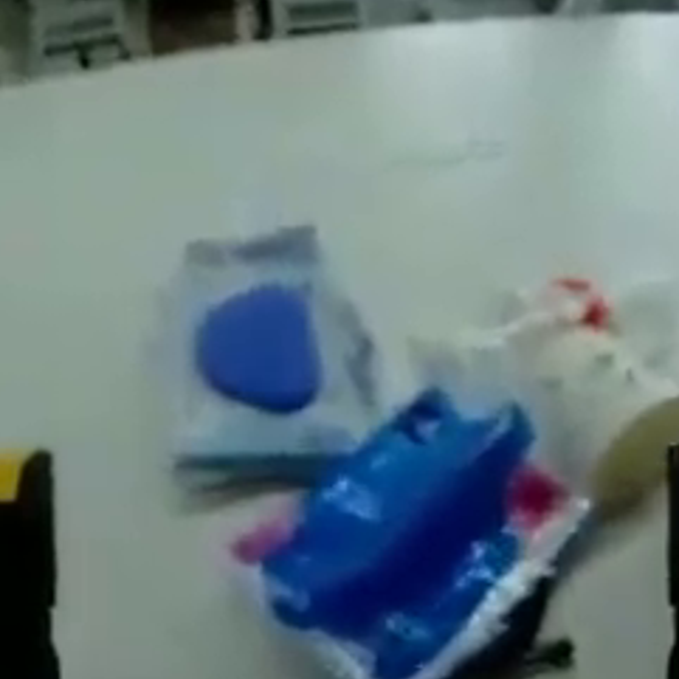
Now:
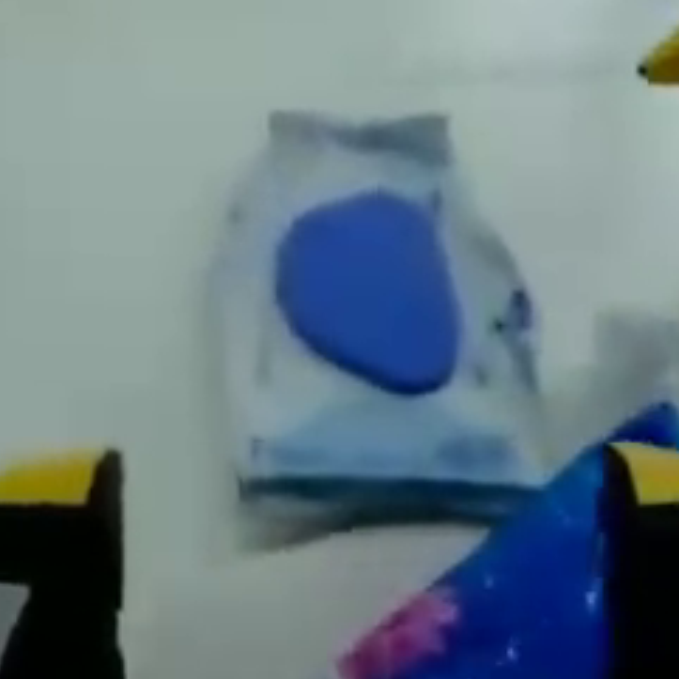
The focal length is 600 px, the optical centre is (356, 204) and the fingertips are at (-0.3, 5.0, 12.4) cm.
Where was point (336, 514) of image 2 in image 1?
[229, 479]
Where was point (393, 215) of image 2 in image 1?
[276, 298]
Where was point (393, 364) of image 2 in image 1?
[273, 394]
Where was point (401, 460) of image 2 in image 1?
[273, 446]
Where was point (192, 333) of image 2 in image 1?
[143, 393]
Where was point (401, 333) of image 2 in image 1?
[279, 374]
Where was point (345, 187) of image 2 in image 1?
[242, 284]
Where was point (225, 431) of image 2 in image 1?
[158, 451]
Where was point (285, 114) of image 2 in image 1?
[198, 243]
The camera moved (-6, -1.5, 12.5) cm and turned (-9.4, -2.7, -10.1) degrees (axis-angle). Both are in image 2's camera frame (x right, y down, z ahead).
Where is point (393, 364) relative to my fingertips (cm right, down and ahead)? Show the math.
In image 1: (273, 394)
Lens distortion: too large to triangulate
Estimated depth ≈ 21.7 cm
Right of the camera ≈ 1.4 cm
Down from the camera ≈ 6.0 cm
From the fingertips = (right, down, depth) - fingertips = (1.4, 6.0, 21.7) - (-0.3, 5.0, 12.4) = (1.7, 1.0, 9.3) cm
Would the fingertips close on that exact spot? no
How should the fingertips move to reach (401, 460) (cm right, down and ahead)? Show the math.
In image 1: (273, 446)
Lens distortion: significant, but it mostly cancels in the depth
Corrected for the turn = (273, 446) rotated by (9.4, 2.7, 10.1) degrees = (274, 322)
Disparity in y = 322 - 460 = -138 px
Pixels from centre = 322 - 204 = 118 px
Depth = (focal length * move down - pixels from centre * move ahead) / disparity = (600 * (-1.5) - 118 * 12.5) / (-138) = (-900 - 1475) / (-138) = -2375 / (-138) = 17.2 cm
Right of the camera ≈ 1.4 cm
Down from the camera ≈ 7.9 cm
From the fingertips = (right, down, depth) - fingertips = (1.4, 7.9, 17.2) - (-0.3, 5.0, 12.4) = (1.7, 2.9, 4.8) cm
Would the fingertips close on that exact spot? no
